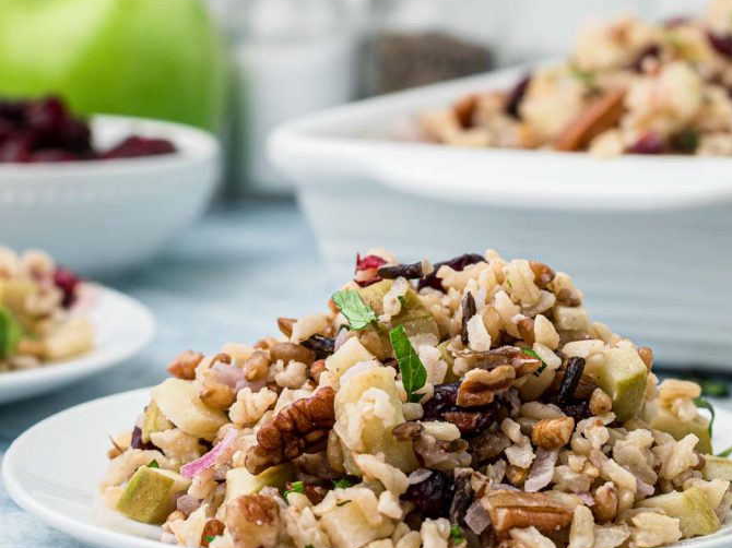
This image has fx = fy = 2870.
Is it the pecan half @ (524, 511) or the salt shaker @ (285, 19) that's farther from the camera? the salt shaker
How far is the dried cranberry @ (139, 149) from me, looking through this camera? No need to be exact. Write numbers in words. ninety centimetres
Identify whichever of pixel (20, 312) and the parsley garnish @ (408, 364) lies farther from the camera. pixel (20, 312)
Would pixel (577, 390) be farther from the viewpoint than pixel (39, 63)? no
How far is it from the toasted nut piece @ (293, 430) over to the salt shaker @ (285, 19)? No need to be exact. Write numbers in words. fifty centimetres
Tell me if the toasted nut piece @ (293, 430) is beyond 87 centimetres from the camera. no
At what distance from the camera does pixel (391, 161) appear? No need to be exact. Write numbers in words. seventy-five centimetres
